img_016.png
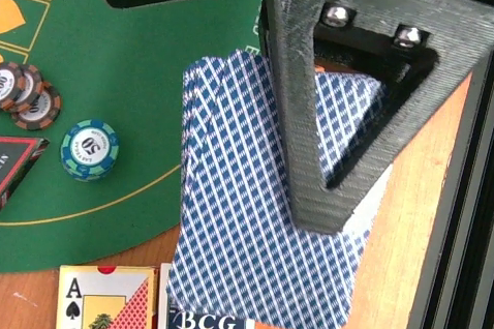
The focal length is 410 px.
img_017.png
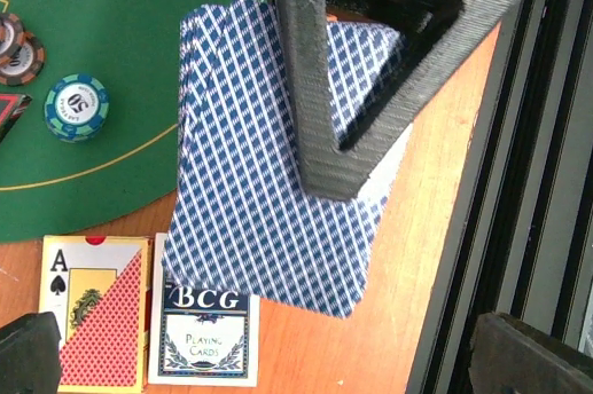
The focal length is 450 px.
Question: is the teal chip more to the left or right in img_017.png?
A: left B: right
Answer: A

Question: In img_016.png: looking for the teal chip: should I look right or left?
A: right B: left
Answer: B

